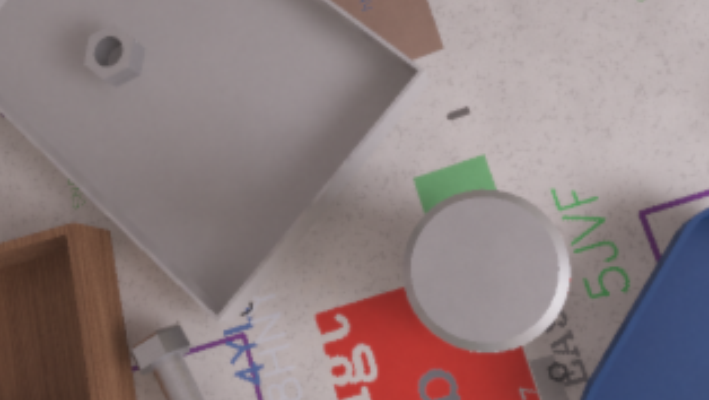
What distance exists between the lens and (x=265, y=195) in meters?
0.47

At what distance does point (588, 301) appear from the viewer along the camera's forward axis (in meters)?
0.42

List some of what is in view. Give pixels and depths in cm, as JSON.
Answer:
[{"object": "nut", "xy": [107, 46], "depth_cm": 50.0}, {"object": "can", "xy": [486, 270], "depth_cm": 31.7}]

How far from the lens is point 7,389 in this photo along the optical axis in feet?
1.59

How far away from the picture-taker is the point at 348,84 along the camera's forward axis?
1.534 feet

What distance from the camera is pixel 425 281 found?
32.1 centimetres

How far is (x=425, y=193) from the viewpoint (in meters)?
0.45

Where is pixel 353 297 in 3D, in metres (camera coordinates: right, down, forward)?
(-0.001, 0.056, 0.450)

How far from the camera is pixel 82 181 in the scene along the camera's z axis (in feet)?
1.58

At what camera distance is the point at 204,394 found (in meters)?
0.46

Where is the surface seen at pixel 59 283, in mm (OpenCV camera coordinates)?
(-189, 54, 489)
